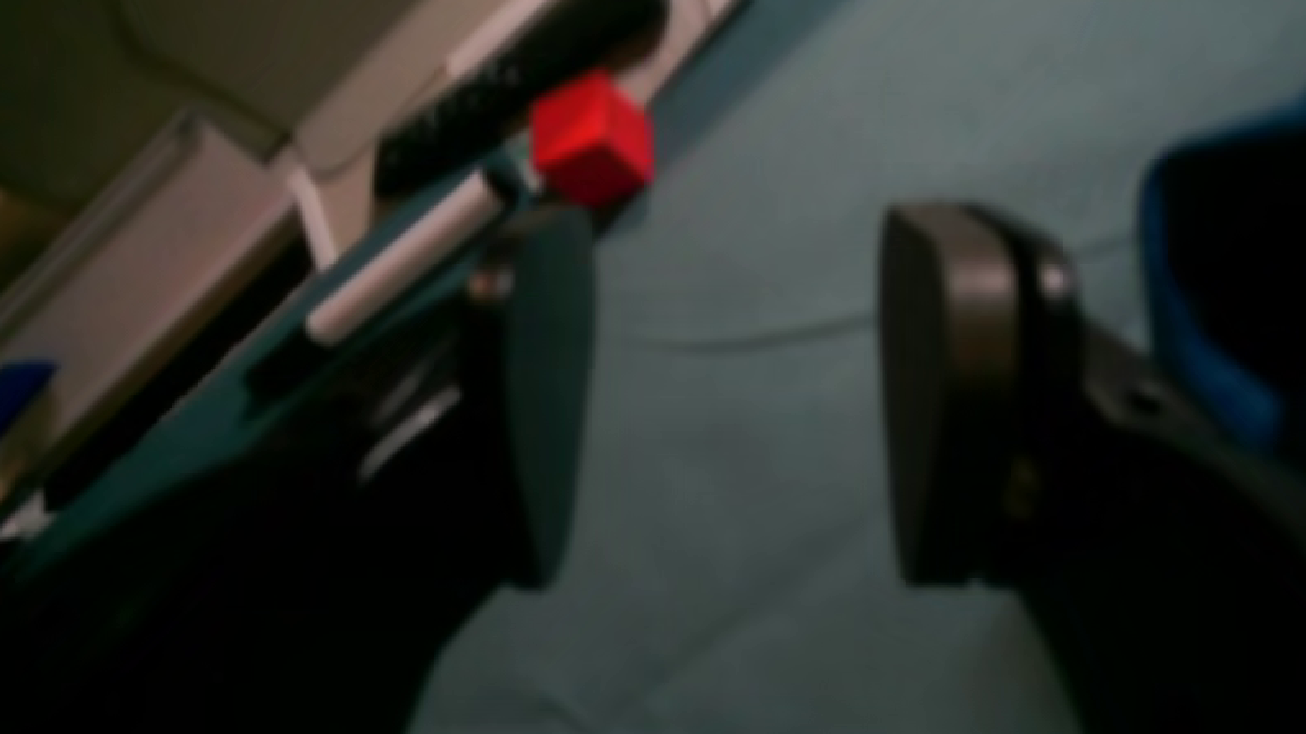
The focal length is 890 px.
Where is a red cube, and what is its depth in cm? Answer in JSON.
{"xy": [592, 135], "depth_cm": 28.4}
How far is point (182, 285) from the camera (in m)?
0.425
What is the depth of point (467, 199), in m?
0.332
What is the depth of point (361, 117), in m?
0.417
